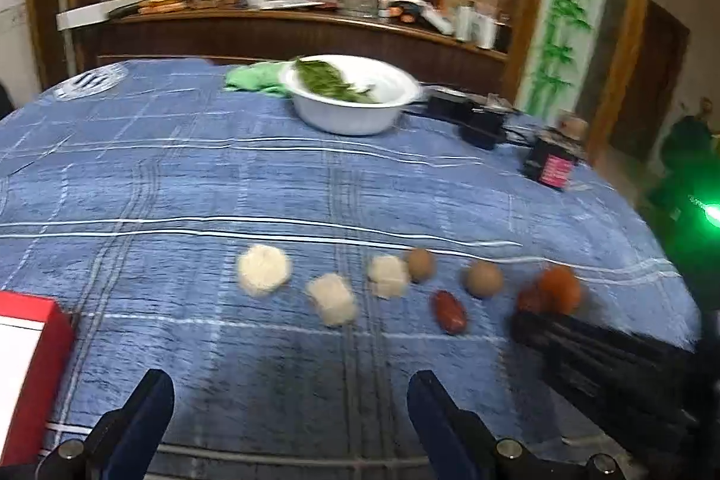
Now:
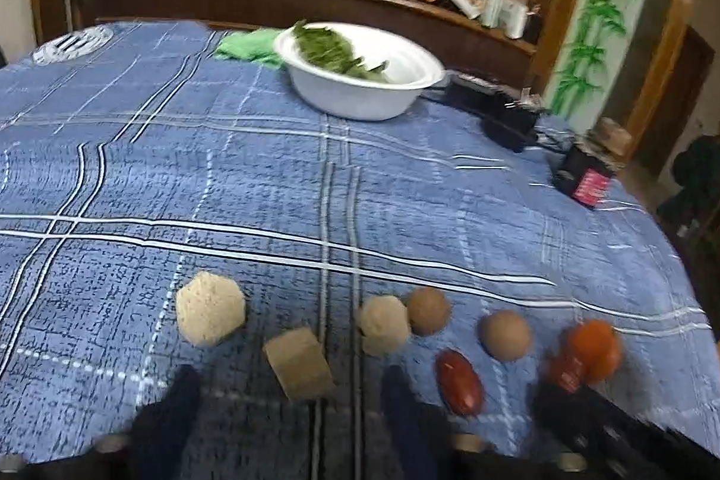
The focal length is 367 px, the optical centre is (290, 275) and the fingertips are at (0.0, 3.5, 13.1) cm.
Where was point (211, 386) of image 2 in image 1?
[268, 322]
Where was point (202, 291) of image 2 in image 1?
[256, 261]
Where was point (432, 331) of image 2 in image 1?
[424, 280]
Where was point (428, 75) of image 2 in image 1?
[407, 93]
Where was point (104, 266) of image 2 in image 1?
[172, 251]
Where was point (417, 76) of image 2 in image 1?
[399, 94]
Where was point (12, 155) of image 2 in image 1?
[69, 174]
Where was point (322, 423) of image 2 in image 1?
[352, 342]
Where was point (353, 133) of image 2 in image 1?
[350, 146]
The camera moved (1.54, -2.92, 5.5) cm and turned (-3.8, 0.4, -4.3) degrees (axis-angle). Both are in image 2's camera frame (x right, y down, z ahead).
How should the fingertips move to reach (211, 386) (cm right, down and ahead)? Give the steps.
Match in image 1: (268, 322)
Lens distortion: small
With the camera's turn undone = (268, 322) rotated by (3.8, -0.4, 4.3) degrees = (263, 296)
Shift in y = 296 − 386 = -90 px
Pixels from centre = 296 − 275 = 21 px
Depth = (focal length × move down − pixels from centre × move ahead) / shift = (367 × (-2.92) − 21 × 5.5) / (-90) = (-1071.64 − 115.5) / (-90) = -1187.14 / (-90) = 13.2 cm
Right of the camera ≈ -3.0 cm
Down from the camera ≈ 4.2 cm
Offset = (right, down, depth) − fingertips = (-3.0, 4.2, 13.2) − (0.0, 3.5, 13.1) = (-3.0, 0.7, 0.1) cm
Between the fingers? maybe
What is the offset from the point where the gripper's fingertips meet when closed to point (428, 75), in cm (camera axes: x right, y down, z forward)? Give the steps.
Match in image 1: (407, 93)
Lens distortion: too large to triangulate
Depth ≈ 25.1 cm
Right of the camera ≈ 11.2 cm
Down from the camera ≈ -16.3 cm
Offset = (right, down, depth) − fingertips = (11.2, -16.3, 25.1) − (0.0, 3.5, 13.1) = (11.2, -19.8, 12.0) cm
Between the fingers? no
